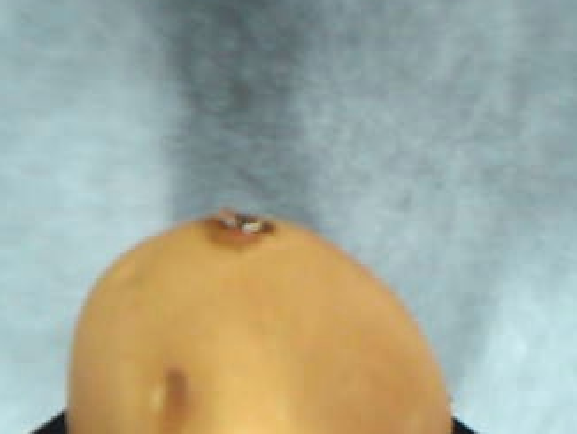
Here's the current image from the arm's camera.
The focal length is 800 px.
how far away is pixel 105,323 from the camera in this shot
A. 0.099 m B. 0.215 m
A.

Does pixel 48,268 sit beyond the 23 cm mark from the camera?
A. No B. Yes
A.

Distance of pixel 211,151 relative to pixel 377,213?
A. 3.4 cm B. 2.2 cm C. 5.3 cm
A.

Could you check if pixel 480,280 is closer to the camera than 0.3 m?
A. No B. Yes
B.

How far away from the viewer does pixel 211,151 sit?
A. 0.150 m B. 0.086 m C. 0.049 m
A.

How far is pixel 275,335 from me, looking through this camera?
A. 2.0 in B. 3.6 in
B.

